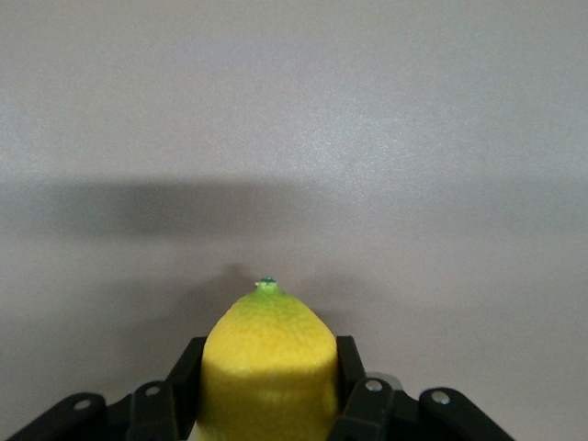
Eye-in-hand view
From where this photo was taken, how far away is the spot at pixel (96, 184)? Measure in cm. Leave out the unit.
17.3

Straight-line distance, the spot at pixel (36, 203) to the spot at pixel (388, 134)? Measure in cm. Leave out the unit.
17.7

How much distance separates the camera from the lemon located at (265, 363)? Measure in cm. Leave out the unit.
12.3

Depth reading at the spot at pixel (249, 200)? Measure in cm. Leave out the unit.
17.9

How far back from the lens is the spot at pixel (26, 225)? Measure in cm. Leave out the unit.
17.3

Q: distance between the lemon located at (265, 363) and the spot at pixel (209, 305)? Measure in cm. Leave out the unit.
7.0

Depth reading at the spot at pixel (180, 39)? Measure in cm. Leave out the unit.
16.7

